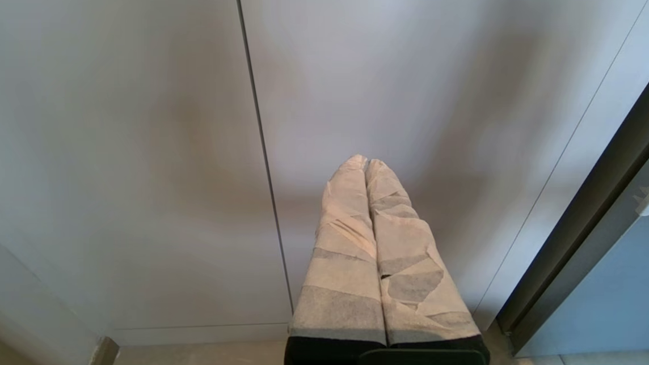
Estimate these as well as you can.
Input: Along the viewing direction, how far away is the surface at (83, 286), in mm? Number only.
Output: 753
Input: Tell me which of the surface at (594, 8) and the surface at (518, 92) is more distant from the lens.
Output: surface at (518, 92)
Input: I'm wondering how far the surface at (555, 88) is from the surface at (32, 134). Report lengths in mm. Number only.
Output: 694
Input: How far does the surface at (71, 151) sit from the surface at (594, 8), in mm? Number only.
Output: 682
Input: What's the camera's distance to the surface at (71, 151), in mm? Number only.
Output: 513
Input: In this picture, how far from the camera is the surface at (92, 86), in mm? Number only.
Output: 448
